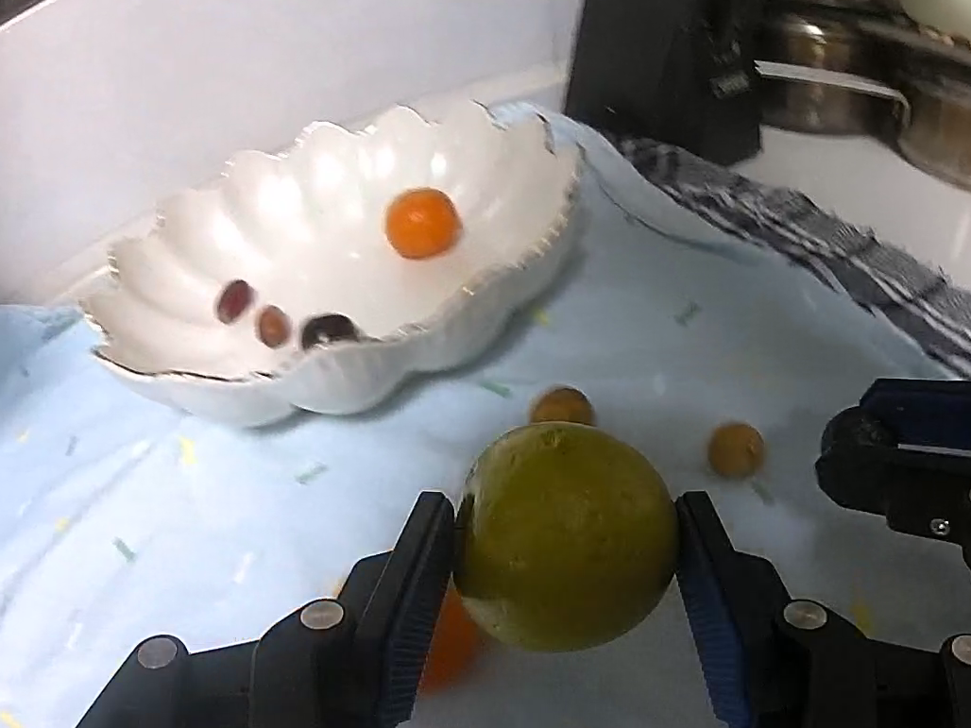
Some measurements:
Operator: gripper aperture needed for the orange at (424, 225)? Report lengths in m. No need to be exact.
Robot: 0.04
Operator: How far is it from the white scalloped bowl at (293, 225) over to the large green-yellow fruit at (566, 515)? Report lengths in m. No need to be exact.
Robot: 0.35
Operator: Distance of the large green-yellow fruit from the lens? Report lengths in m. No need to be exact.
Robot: 0.10
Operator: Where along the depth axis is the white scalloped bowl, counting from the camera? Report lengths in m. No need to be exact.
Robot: 0.36
